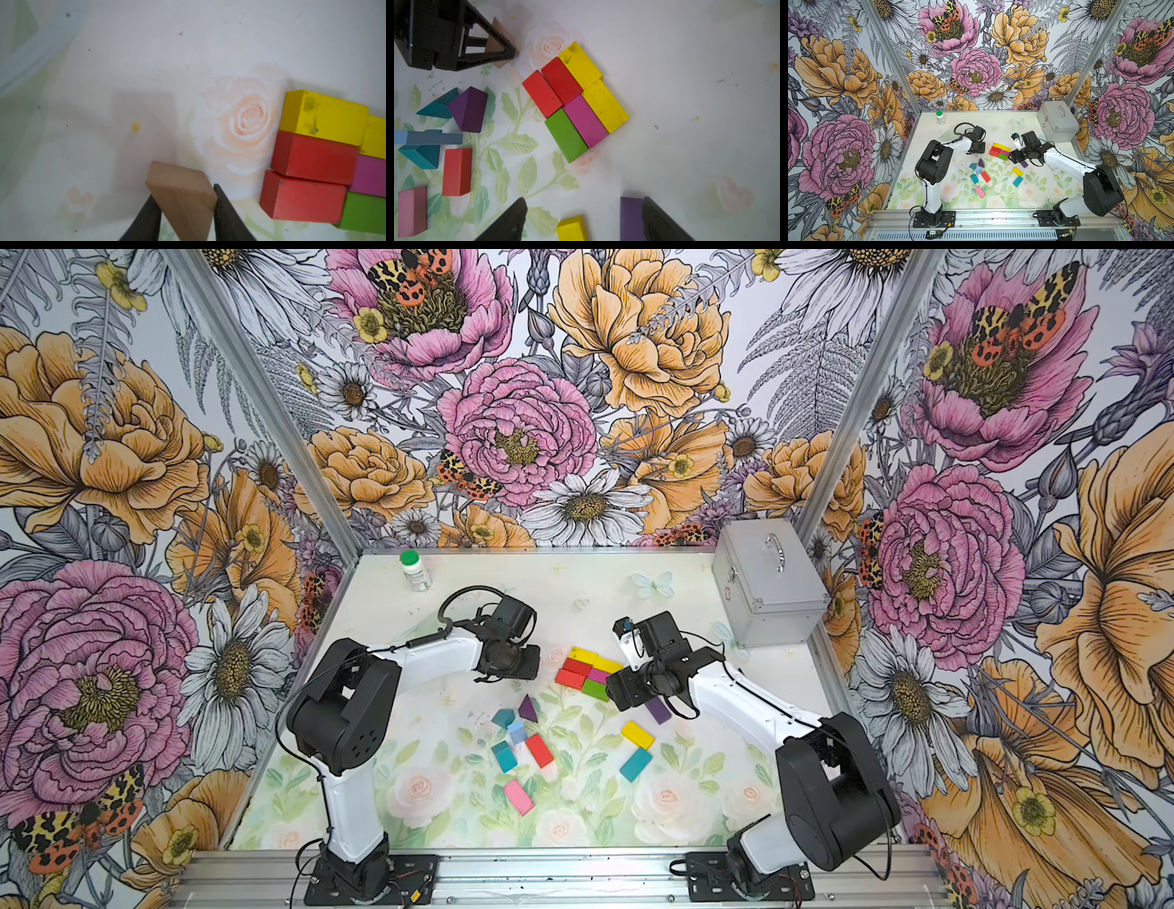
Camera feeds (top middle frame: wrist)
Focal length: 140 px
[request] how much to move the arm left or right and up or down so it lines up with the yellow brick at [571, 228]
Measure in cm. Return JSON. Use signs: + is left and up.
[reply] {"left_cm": 1.4, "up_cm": -8.2}
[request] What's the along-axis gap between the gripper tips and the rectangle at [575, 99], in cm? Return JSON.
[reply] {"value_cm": 10.5}
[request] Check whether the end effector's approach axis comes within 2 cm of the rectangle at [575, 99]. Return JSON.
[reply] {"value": false}
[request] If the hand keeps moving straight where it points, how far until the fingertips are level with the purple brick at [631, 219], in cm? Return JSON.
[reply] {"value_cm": 2.9}
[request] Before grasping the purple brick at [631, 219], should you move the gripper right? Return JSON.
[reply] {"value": true}
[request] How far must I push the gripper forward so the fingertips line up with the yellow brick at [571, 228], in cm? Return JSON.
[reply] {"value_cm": 2.8}
